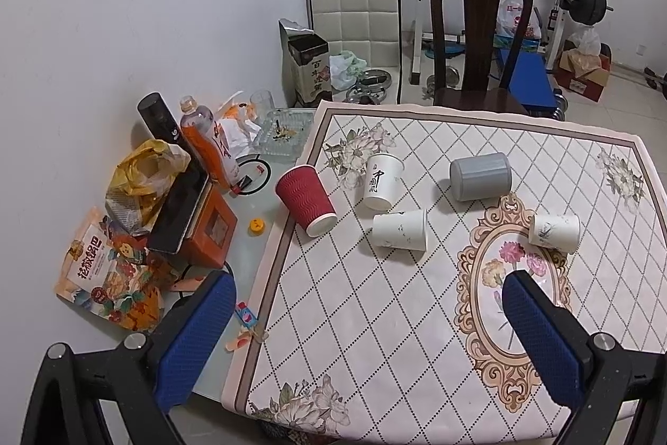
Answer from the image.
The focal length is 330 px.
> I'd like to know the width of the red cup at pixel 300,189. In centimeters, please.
Probably around 7.1 cm.
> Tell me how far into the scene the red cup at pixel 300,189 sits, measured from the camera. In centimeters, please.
Around 55.6 cm.
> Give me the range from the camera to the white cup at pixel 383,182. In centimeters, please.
Close to 57.5 cm.
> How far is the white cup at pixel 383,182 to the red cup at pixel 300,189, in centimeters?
approx 14.5 cm
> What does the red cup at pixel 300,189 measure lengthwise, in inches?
Probably 5.0 in.
